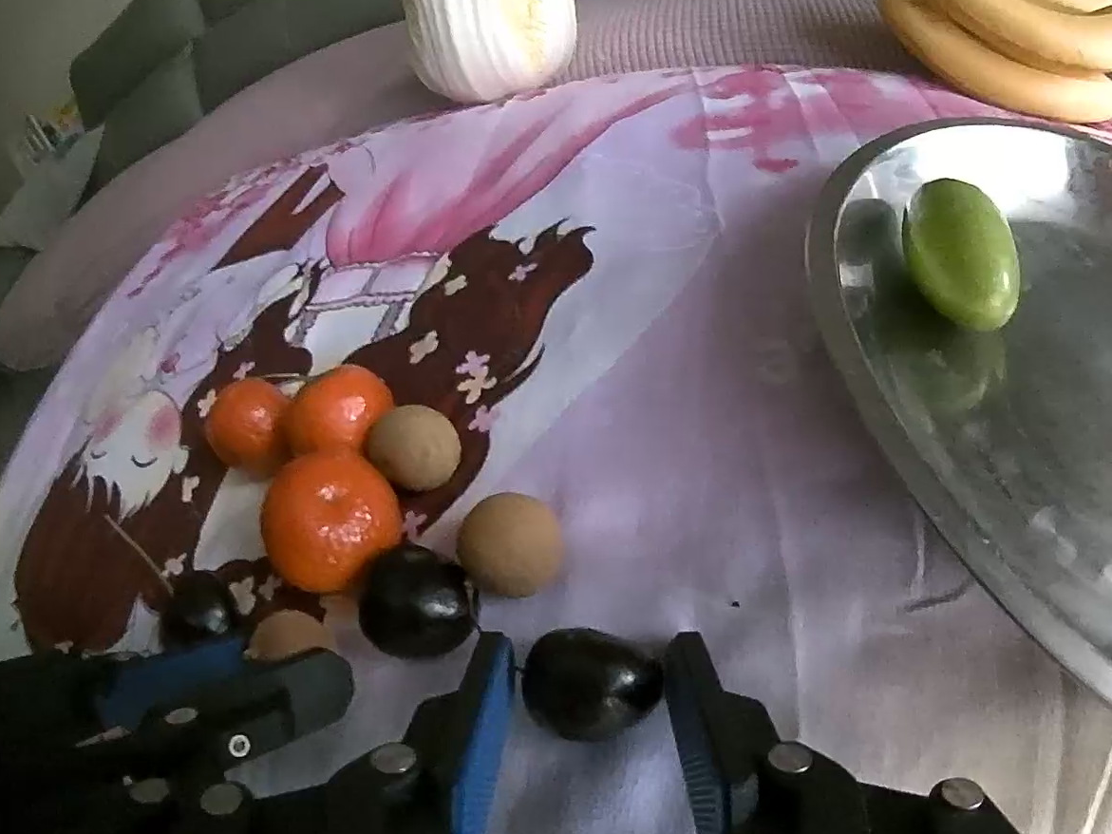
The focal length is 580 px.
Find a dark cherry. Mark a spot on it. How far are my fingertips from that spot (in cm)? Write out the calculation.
Where the fingertips would meet: at (588, 655), depth ≈ 12.9 cm
Dark cherry: at (593, 681), depth ≈ 11.6 cm
Ahead = object depth - fingertip depth = 11.6 - 12.9 = -1.3 cm
Right of the fingertips ≈ 0.1 cm
Down from the fingertips ≈ 0.2 cm
Straight-line distance = √(ahead² + right² + down²) = √((-1.3)² + 0.1² + 0.2²) = 1.3 cm
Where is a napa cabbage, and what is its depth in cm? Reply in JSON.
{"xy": [482, 7], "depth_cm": 26.0}
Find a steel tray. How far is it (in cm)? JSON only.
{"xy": [952, 434], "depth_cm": 13.1}
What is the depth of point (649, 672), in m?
0.12
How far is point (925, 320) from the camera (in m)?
0.15
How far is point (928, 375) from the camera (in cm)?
14.1
